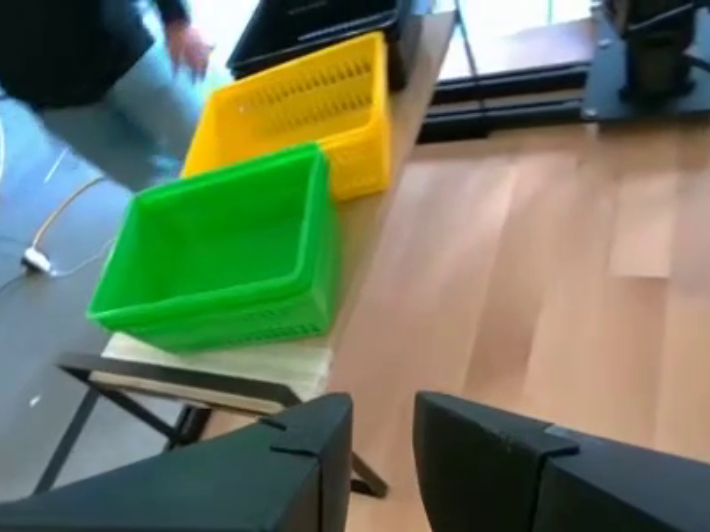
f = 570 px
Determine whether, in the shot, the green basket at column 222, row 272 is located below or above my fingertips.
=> above
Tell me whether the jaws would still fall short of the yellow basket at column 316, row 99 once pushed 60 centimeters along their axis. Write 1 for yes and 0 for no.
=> 0
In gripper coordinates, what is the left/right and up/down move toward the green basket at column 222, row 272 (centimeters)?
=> left by 9.2 centimeters, down by 5.5 centimeters
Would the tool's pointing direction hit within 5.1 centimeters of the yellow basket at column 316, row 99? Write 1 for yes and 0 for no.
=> 0
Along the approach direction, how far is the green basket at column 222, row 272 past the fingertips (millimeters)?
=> 314 millimeters
